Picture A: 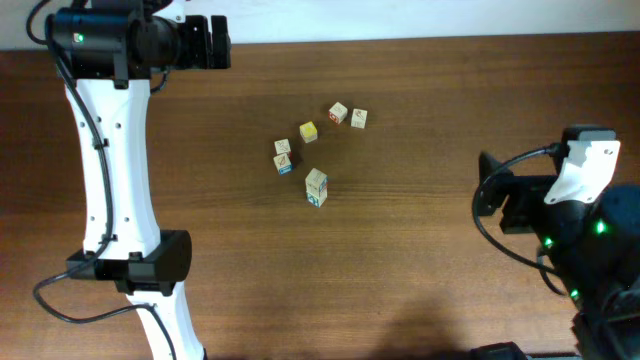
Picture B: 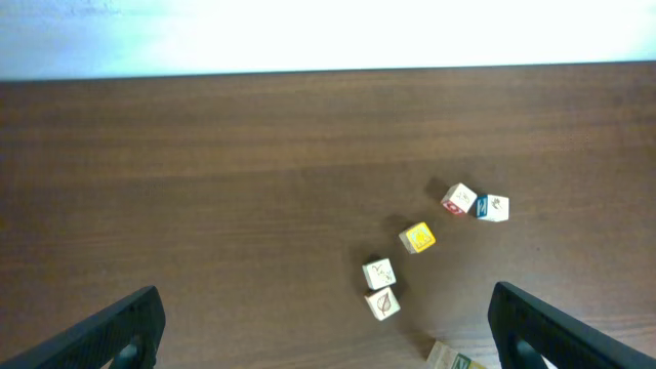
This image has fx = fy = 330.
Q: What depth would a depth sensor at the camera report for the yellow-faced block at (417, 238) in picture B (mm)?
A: 429
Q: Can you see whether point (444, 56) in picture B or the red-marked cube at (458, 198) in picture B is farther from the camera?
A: point (444, 56) in picture B
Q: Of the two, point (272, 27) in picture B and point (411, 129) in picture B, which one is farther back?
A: point (411, 129) in picture B
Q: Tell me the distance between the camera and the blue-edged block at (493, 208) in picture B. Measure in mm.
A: 448
